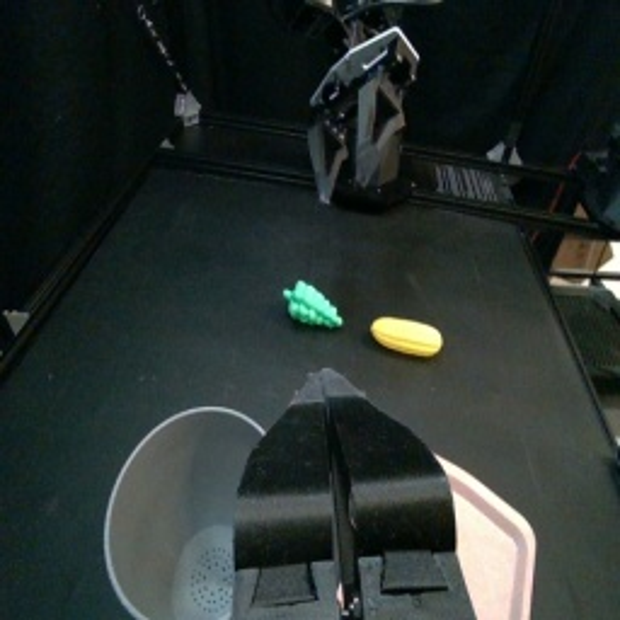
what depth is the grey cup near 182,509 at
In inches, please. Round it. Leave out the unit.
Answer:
13
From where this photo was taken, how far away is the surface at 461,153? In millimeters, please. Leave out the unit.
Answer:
931
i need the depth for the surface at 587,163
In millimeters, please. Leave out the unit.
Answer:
891
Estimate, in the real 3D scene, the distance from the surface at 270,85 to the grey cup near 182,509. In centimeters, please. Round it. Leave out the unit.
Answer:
83
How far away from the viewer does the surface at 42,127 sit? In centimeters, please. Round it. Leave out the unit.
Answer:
55
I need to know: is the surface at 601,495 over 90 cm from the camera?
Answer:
no
